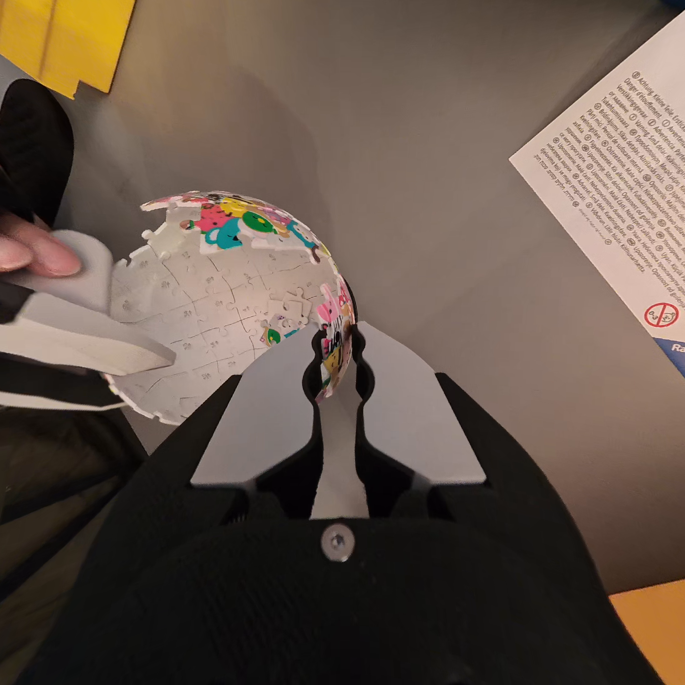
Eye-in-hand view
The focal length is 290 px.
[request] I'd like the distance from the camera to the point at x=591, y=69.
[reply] About 14.2 centimetres from the camera.
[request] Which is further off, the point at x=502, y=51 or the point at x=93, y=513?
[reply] The point at x=93, y=513.
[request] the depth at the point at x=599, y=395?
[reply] 15.5 centimetres from the camera.
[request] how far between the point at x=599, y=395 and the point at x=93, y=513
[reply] Best guess: 49.2 centimetres.
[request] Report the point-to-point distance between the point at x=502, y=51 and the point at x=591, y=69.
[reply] Close to 4.5 centimetres.
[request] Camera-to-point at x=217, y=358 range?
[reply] The camera is 18.6 centimetres from the point at x=217, y=358.
